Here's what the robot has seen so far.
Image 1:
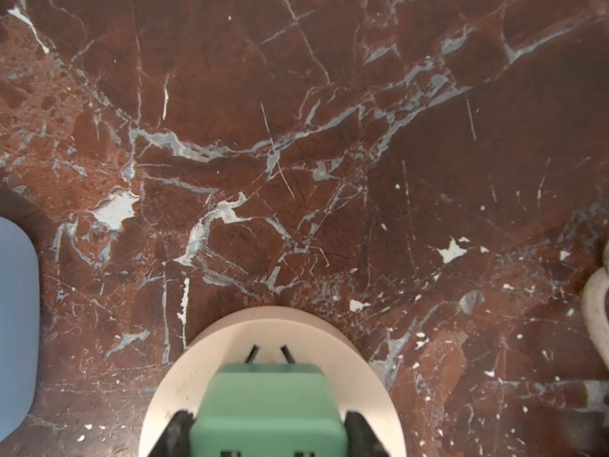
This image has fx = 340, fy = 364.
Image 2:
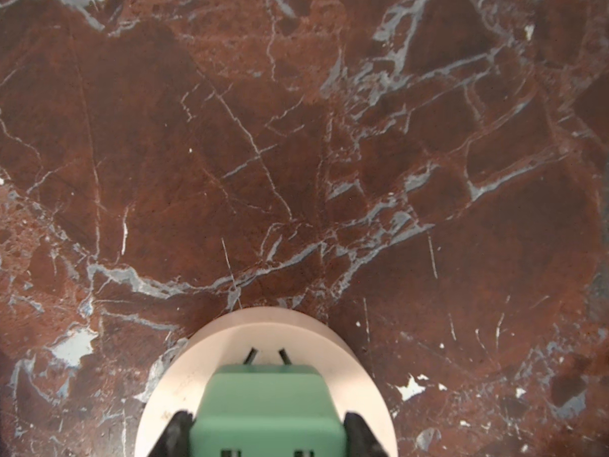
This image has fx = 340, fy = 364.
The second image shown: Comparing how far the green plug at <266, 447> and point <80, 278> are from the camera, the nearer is the green plug at <266, 447>.
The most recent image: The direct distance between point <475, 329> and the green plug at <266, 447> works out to 13 cm.
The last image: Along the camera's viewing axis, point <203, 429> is 8 cm out.
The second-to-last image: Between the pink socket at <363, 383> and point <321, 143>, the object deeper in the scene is point <321, 143>.
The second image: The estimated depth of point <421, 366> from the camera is 17 cm.
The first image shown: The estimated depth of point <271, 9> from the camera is 16 cm.
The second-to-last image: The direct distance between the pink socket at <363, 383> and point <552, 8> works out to 18 cm.
